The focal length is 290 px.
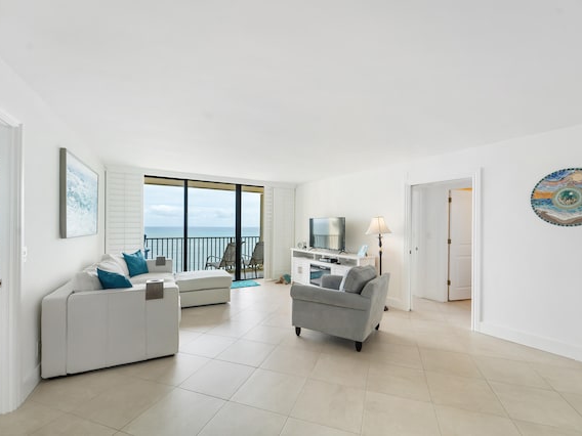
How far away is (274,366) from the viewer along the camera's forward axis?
2.58m

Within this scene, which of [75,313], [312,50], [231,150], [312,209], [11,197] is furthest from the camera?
[312,209]

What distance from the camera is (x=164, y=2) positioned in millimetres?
1318

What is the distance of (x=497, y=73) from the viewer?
6.09 ft

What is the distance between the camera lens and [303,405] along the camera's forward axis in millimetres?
2027

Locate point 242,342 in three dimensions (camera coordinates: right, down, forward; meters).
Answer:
(-0.52, 1.35, 3.12)

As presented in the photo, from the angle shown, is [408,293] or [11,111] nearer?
[11,111]

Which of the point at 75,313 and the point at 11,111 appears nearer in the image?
the point at 11,111

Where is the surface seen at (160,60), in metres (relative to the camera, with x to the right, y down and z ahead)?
(-0.80, -0.97, 1.79)

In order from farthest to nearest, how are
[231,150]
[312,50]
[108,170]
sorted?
[108,170]
[231,150]
[312,50]

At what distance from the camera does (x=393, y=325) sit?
12.1 ft

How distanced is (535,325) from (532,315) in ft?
0.34

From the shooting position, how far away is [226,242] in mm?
6756

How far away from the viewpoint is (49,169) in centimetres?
258

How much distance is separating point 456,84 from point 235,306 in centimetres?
395

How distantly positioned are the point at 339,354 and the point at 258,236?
4202 millimetres

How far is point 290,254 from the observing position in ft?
22.5

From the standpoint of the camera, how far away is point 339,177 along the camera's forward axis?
572 cm

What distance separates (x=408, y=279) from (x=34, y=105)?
4695 millimetres

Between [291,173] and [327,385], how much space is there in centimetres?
396

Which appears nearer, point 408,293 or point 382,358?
point 382,358

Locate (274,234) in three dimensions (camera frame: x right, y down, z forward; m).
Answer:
(-0.38, 0.39, 6.63)

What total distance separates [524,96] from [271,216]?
511 cm
